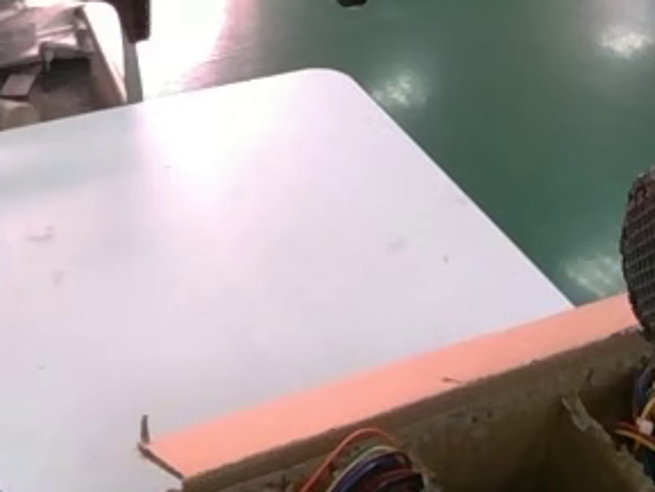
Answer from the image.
Is pixel (220, 153) nearer than 47 cm to the camera or not?
No
Identify the one closer to the camera: pixel (87, 393) or pixel (624, 452).
Pixel (624, 452)
Which of pixel (529, 431) and pixel (62, 393) is at the front, depth-wise?
Pixel (529, 431)
